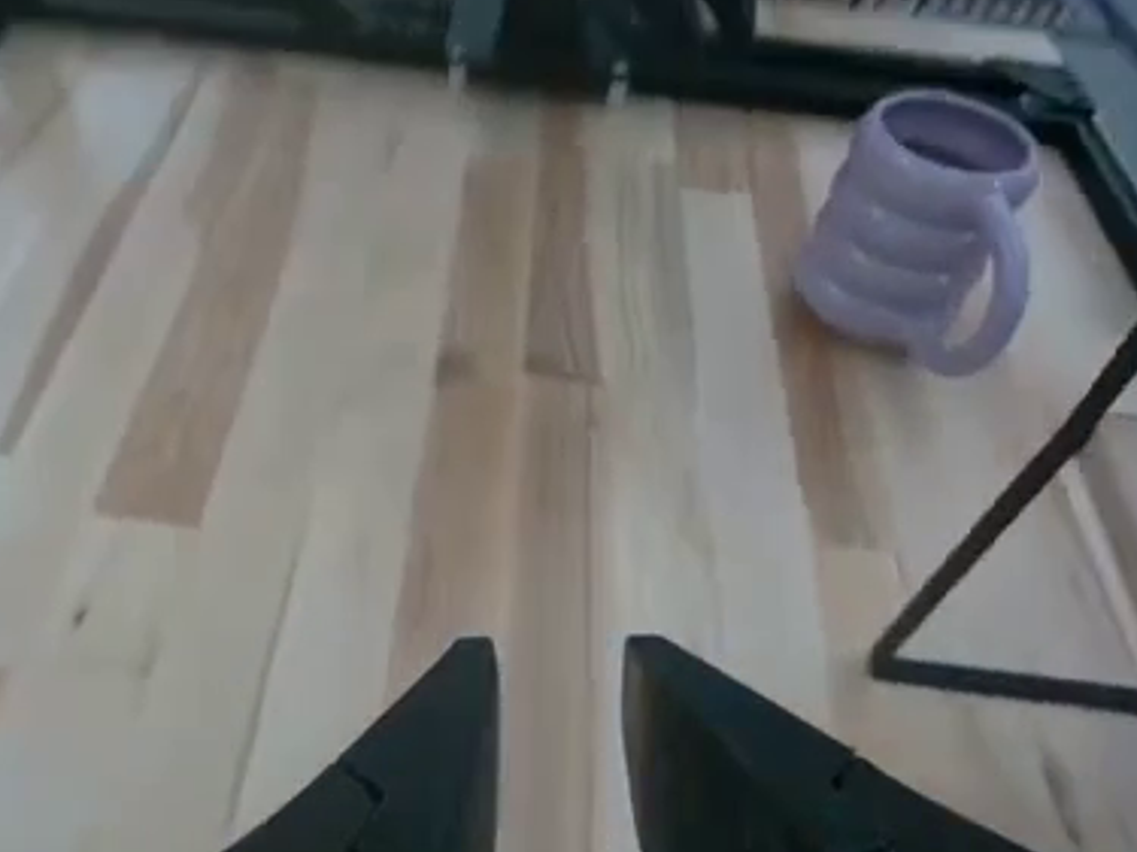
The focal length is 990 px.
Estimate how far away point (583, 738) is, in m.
0.368
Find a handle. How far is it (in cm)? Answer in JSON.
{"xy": [962, 359], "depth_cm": 46.3}
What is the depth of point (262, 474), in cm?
43.5
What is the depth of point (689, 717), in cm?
8.6
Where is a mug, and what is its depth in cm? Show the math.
Location: (935, 180)
Edge pixels: (886, 344), (986, 106)
Apparent span = √((986 − 886)² + (344 − 106)²) = 258 px
True span ≈ 12.4 cm
Distance = focal length × true span / apparent span = 990 × 12.4 / 258 = 47.6 cm
